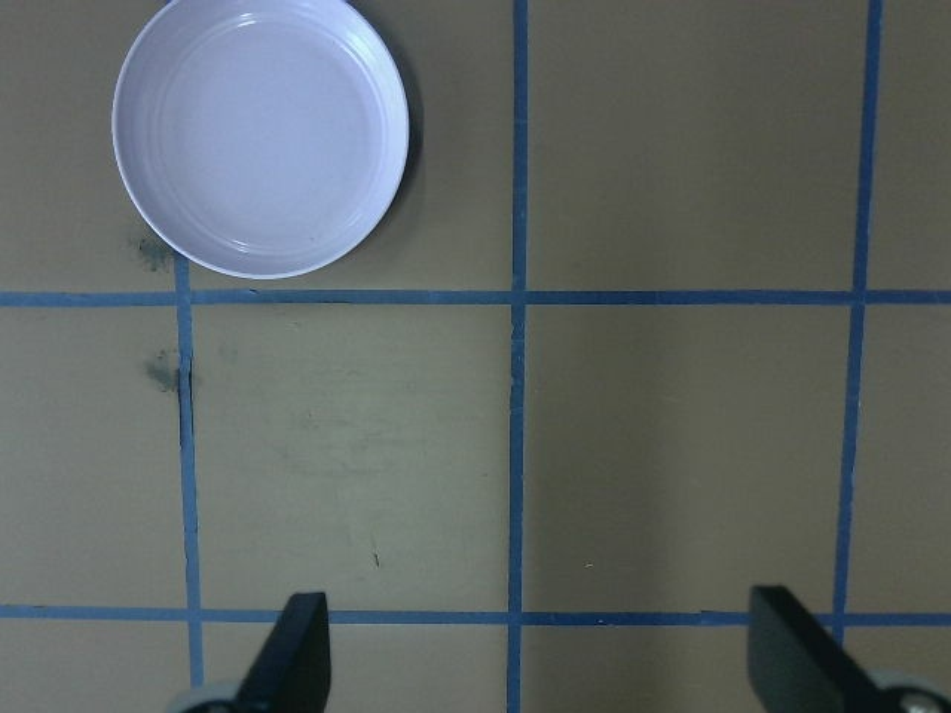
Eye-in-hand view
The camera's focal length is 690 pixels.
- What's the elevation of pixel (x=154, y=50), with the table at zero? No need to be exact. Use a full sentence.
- Pixel (x=154, y=50) is 1 inch above the table.
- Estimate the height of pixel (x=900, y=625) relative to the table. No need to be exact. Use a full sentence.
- Measured up from the table, pixel (x=900, y=625) is at 0 inches.
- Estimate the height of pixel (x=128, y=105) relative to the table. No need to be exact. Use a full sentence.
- Measured up from the table, pixel (x=128, y=105) is at 1 inch.
